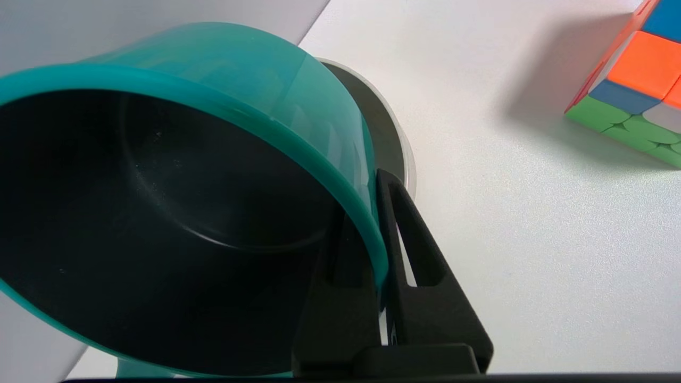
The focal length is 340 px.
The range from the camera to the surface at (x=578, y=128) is 0.189 m.
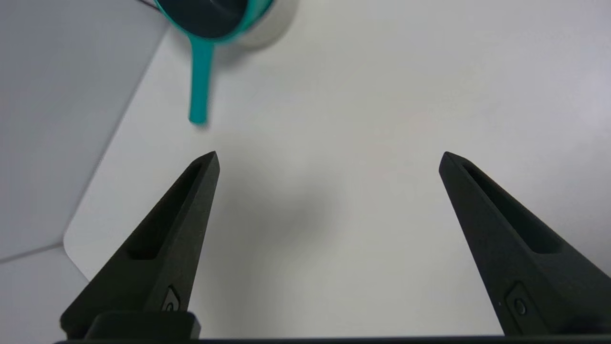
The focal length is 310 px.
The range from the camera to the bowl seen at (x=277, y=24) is 0.342 m.
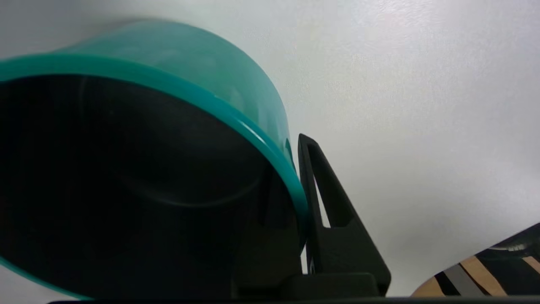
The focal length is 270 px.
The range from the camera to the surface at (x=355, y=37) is 0.139 m.
